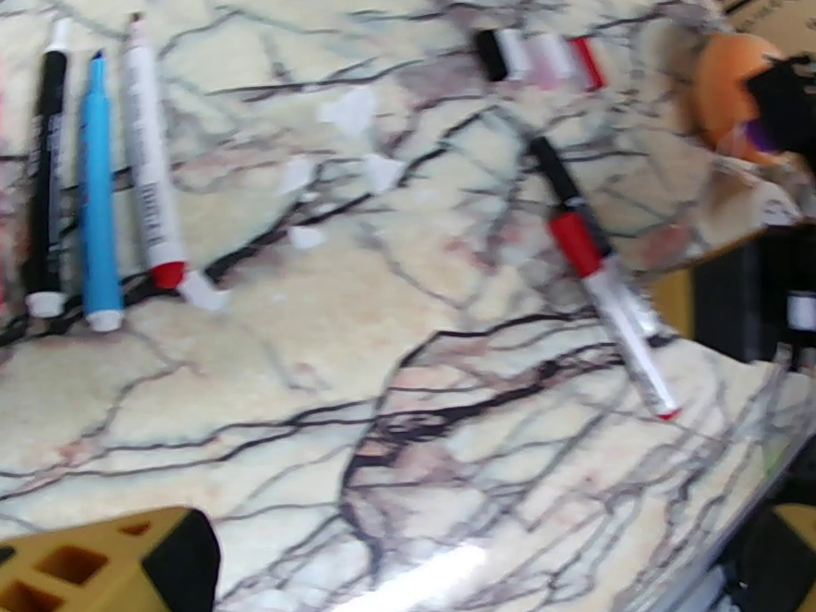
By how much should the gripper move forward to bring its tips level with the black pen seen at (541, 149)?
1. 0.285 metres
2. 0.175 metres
1

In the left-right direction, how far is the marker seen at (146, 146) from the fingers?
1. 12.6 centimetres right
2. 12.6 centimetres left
2

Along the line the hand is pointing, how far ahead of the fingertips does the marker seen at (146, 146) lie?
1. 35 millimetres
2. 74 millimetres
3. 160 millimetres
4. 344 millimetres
3

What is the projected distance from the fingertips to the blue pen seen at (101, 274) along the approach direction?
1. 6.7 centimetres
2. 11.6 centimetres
2

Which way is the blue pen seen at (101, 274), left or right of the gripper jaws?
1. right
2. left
2

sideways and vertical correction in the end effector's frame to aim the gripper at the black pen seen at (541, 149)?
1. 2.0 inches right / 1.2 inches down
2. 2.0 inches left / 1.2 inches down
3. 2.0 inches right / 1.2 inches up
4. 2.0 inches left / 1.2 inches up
1

